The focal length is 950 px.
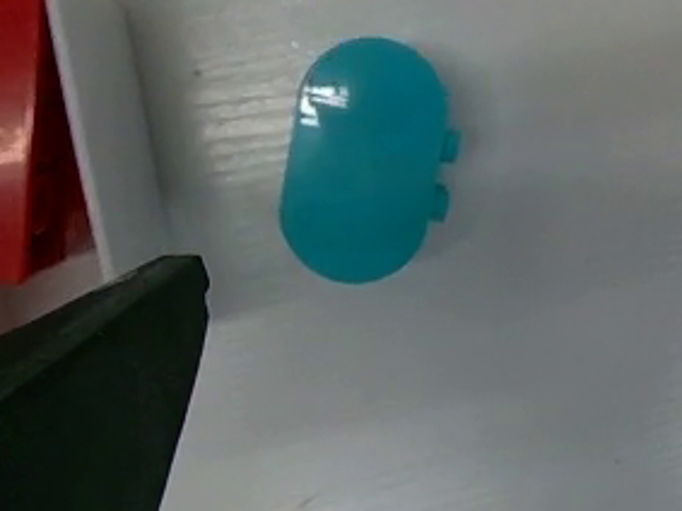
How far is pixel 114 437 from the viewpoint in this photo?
124mm

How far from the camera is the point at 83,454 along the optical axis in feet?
0.380

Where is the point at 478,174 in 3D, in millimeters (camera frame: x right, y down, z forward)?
(40, -24, 273)

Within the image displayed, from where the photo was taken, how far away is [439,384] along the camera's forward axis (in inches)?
11.08

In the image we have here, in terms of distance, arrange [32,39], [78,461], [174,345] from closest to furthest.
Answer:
[78,461], [174,345], [32,39]

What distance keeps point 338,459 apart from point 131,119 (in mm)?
113

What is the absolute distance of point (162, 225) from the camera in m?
0.267

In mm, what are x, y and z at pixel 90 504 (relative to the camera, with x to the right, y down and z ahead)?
(-28, 29, 118)

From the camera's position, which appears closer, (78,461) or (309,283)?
(78,461)

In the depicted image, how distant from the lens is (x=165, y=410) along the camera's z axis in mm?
142

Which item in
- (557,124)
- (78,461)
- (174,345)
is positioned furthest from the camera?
(557,124)

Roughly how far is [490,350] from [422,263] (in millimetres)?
33

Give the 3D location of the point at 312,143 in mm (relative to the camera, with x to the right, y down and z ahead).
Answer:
(-7, -28, 241)

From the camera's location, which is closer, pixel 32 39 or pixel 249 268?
pixel 32 39

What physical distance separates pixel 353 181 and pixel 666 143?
0.321 feet

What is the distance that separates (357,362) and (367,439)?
0.023 metres

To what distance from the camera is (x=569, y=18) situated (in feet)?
0.872

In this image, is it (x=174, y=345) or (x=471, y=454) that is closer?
(x=174, y=345)

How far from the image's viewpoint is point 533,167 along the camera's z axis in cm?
27.2

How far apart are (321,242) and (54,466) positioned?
0.141 metres

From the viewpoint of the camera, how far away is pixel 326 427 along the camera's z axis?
0.932 ft

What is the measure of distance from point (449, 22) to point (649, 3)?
60mm

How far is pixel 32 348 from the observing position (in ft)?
0.363
